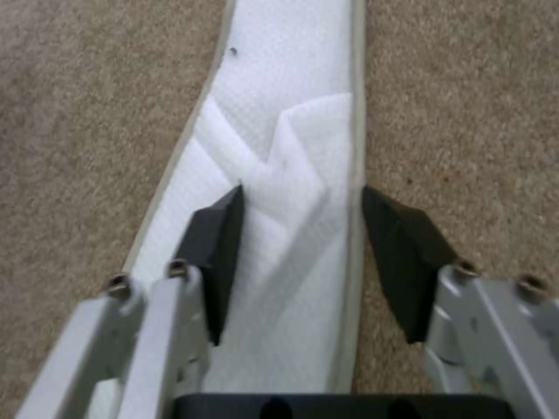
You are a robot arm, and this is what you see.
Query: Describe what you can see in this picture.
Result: A robot gripper with black fingertips and grey metal links reaches in from the bottom of the view. Below it is a long, creased white piece with beige edging, lying on a speckled brown surface.
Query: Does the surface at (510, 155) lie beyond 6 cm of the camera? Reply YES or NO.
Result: YES
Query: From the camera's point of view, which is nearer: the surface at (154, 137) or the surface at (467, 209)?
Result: the surface at (467, 209)
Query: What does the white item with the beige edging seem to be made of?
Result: It seems to be made of soft, textured fabric.
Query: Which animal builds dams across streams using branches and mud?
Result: The beaver.
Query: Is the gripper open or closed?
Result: It is open.
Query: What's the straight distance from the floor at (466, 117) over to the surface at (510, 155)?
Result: about 2.2 cm
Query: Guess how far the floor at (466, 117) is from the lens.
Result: about 13.2 cm
